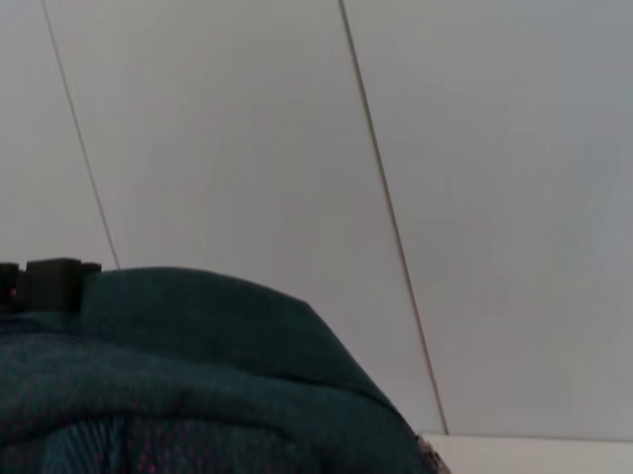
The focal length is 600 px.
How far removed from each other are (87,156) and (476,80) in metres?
0.485

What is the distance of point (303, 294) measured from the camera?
0.571 m

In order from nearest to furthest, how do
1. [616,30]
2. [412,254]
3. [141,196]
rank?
[616,30], [412,254], [141,196]

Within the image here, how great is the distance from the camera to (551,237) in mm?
422

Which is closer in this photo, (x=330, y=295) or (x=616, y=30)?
(x=616, y=30)

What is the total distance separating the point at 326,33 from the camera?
50.4 centimetres

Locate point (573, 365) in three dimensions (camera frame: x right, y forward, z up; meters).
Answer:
(0.178, 0.430, -0.090)

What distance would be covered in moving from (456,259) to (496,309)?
4.8cm

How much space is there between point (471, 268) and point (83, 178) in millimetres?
496

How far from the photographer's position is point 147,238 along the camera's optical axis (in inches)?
27.14

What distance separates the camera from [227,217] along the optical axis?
2.009 ft

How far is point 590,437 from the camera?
0.434 metres

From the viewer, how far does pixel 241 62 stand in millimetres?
562

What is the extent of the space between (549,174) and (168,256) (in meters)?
0.425

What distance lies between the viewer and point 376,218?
0.509 meters

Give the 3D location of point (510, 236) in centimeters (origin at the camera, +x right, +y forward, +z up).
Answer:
(13.7, 43.9, 0.2)

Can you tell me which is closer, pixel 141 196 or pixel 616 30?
pixel 616 30
